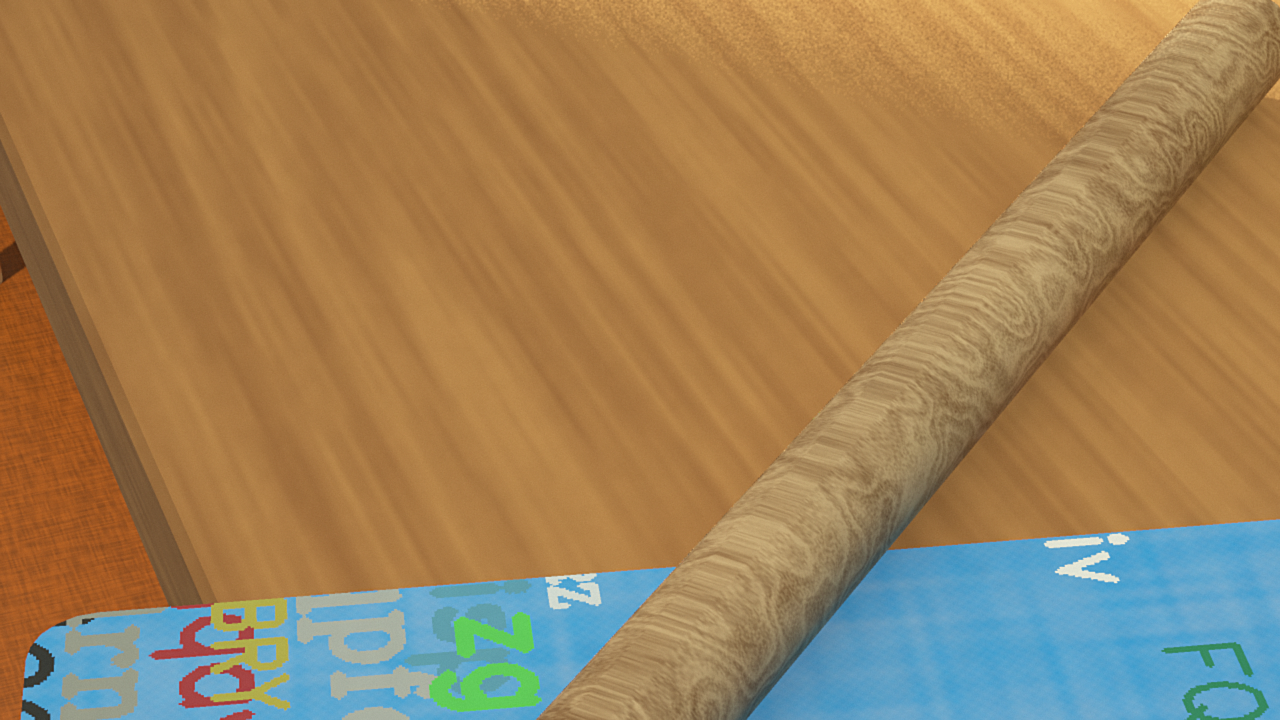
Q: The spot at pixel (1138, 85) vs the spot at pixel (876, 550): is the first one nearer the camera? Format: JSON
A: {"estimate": false}
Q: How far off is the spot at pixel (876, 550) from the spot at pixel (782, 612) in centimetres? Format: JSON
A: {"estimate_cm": 3.2}
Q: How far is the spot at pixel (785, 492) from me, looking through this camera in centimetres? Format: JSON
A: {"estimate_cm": 50.9}
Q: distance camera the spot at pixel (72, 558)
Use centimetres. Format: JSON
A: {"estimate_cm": 185.1}
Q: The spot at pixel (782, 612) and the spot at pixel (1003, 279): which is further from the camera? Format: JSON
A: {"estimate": "spot at pixel (1003, 279)"}
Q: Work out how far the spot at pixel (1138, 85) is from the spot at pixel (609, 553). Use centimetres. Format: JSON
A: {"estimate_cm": 17.0}
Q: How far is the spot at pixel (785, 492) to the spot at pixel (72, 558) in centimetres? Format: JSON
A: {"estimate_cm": 139.6}
